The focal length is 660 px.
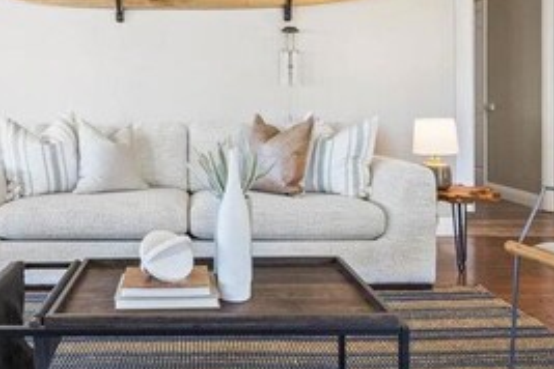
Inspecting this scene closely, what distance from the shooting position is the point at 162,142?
3.72 m

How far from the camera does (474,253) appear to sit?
4.26 metres

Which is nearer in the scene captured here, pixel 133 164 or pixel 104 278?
pixel 104 278

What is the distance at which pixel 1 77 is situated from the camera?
13.6 ft

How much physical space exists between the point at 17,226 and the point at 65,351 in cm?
88

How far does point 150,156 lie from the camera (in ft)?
12.1

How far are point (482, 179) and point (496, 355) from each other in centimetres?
489

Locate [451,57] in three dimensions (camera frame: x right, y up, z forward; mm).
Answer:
(1130, 856, 4488)

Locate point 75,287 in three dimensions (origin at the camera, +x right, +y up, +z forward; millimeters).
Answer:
(-599, -301, 1943)

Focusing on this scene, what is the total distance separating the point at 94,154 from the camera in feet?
11.1

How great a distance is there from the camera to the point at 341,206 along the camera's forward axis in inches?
129

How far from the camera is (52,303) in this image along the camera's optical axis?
1755 mm

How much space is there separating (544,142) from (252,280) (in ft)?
14.7

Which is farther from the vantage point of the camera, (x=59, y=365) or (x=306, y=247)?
(x=306, y=247)

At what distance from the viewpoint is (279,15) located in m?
4.29

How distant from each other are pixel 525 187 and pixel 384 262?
11.3 ft

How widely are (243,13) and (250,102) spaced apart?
591 millimetres

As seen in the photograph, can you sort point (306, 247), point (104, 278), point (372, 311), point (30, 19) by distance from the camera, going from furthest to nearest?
point (30, 19), point (306, 247), point (104, 278), point (372, 311)

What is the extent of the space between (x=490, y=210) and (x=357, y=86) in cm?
206

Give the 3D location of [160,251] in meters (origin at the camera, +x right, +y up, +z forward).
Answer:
(-0.33, -0.18, 1.84)

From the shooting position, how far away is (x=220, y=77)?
431cm

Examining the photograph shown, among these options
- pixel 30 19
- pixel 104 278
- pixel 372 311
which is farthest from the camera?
pixel 30 19

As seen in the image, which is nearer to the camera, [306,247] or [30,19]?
[306,247]
